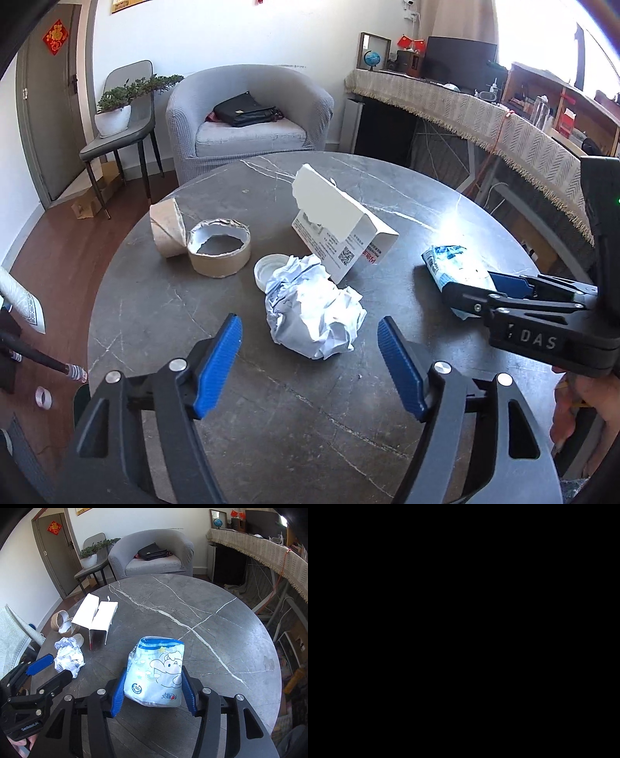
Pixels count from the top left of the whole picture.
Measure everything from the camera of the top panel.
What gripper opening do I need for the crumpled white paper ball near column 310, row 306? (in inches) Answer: 2.0 in.
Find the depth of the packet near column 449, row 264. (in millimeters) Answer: 170 mm.
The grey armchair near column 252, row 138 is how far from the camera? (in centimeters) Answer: 86.7 cm.
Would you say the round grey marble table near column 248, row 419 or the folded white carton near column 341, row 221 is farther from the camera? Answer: The folded white carton.
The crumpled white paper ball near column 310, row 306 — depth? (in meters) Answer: 0.118 m.
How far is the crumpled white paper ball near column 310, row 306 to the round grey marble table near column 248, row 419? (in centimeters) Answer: 7.0 cm.
